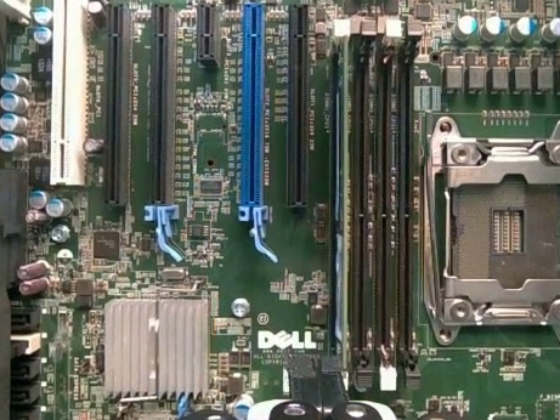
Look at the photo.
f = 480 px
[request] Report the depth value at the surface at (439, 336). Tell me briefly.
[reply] Close to 218 mm.
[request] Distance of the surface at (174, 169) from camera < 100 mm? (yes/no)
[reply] no
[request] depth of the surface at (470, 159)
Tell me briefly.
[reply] The surface at (470, 159) sits about 213 mm away.
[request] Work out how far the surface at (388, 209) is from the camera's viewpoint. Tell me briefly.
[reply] It's roughly 215 mm from the lens.
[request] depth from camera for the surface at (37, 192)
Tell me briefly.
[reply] Depth: 215 mm.
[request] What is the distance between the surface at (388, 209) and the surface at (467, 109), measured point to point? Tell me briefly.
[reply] It comes to 60 mm.
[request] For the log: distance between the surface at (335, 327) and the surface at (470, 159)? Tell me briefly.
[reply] roughly 96 mm
